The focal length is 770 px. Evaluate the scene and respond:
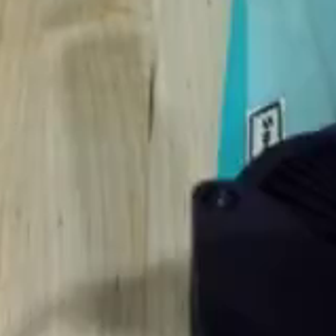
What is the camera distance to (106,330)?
0.276 meters

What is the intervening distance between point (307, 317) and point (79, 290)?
160 mm

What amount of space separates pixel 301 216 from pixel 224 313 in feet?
0.098

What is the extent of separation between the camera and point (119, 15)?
30.4 centimetres

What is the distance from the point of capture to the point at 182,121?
28.8cm

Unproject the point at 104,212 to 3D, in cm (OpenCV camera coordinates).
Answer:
(-2.3, 1.6, 28.6)

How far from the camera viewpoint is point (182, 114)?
0.289 meters

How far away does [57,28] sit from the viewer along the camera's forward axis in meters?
0.309

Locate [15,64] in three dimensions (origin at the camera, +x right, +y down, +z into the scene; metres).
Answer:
(-0.061, -0.042, 0.308)

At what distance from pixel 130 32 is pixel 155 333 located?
11.5 centimetres

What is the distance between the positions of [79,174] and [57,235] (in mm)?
24

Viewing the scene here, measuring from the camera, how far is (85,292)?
0.281 m

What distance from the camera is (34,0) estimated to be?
31.4 cm

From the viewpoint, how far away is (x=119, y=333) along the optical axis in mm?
275

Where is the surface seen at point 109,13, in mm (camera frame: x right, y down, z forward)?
(-24, -62, 305)

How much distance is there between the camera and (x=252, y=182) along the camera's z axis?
16.5 centimetres
